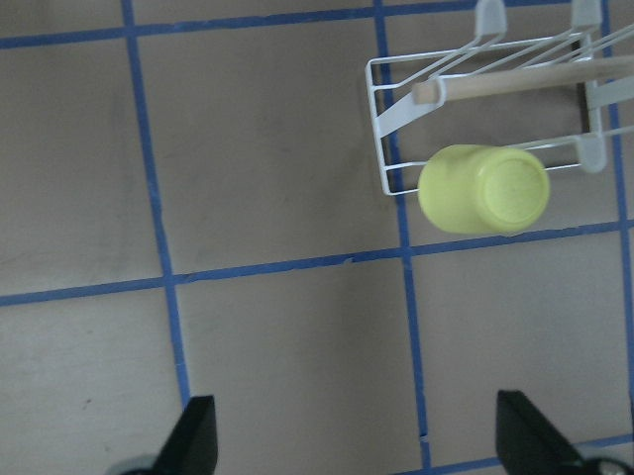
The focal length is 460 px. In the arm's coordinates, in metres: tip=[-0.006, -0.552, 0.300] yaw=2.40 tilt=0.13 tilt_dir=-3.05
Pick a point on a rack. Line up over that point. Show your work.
Rack: pixel (533, 71)
Going straight down, the gripper lands at: (306, 290)
Error right in the image ≈ 0.137 m
Error up in the image ≈ 0.157 m
Image right, in the arm's axes = (cos(yaw), sin(yaw)) = (cos(2.40), sin(2.40)) = (-0.737, 0.675)
Image up, in the arm's axes = (-sin(yaw), cos(yaw)) = (-0.675, -0.737)
Move = error right × image right + error up × image up = 0.137 × (-0.737, 0.675) + 0.157 × (-0.675, -0.737) = (-0.207, -0.023) m
Goal = tip + move = (-0.006, -0.552) + (-0.207, -0.023) = (-0.213, -0.575) m
Distance to move = √((-0.207)² + (-0.023)²) = 0.208 m
Lined up already (within 0.02 m)? 0.208 ≥ 0.02, so no
